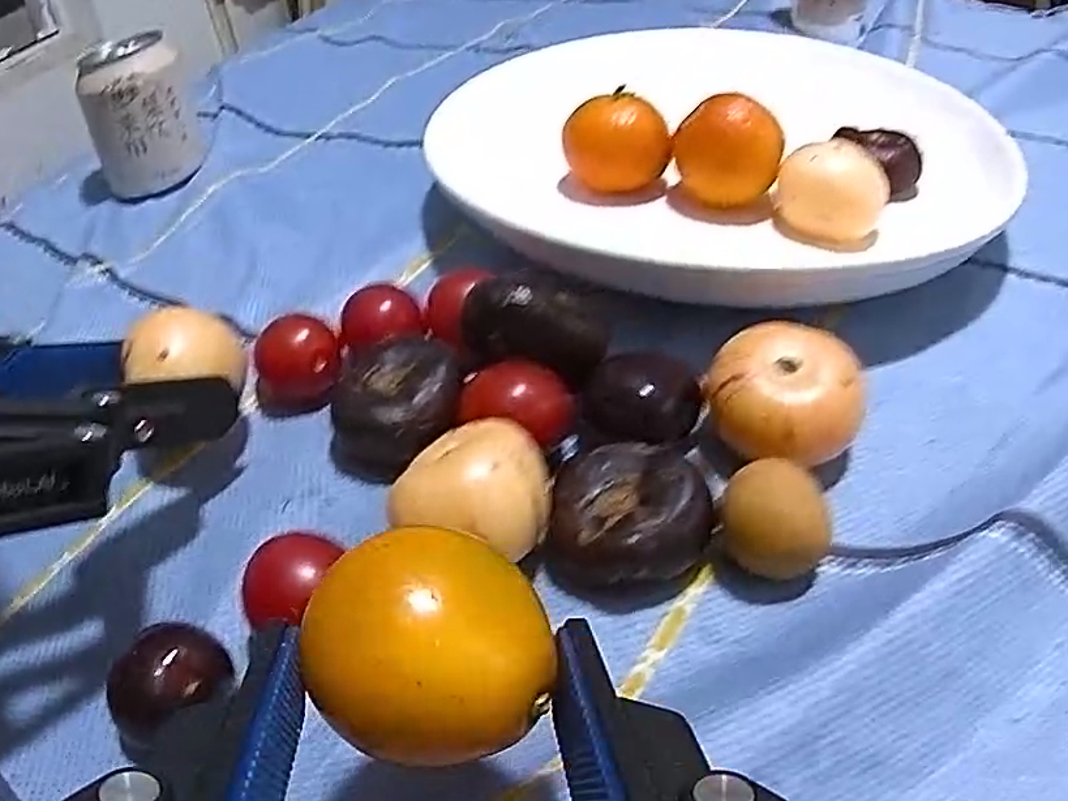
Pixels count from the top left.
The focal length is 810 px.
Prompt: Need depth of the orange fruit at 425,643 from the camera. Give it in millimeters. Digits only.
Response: 109

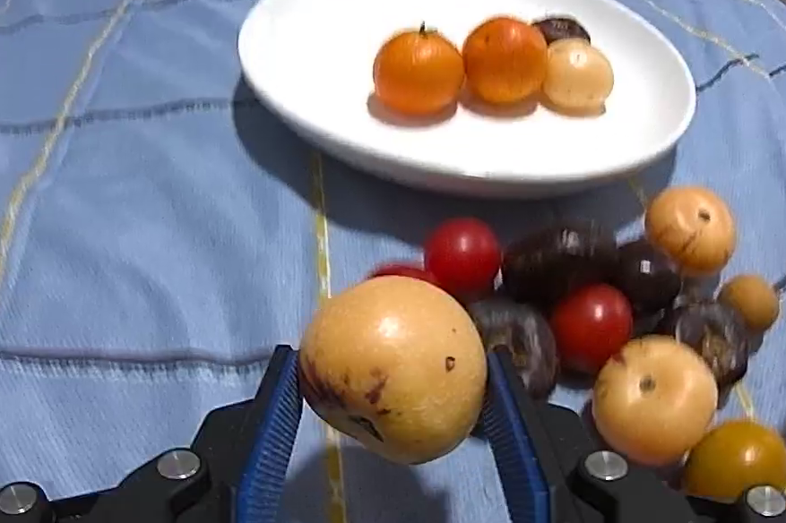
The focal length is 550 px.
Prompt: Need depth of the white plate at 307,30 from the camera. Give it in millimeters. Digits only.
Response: 321

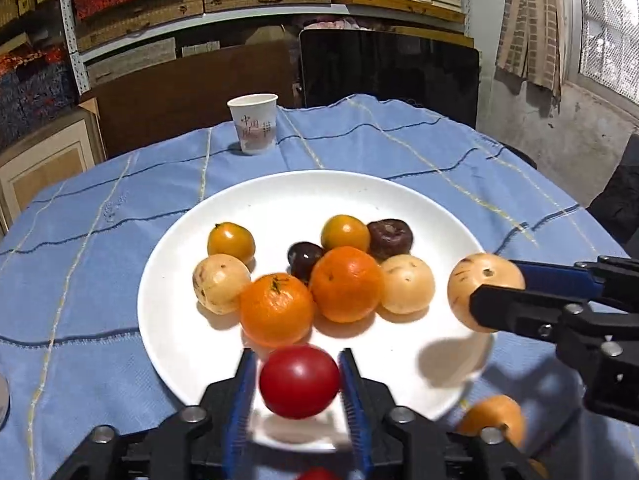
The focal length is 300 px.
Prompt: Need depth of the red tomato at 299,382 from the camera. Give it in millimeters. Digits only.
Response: 101

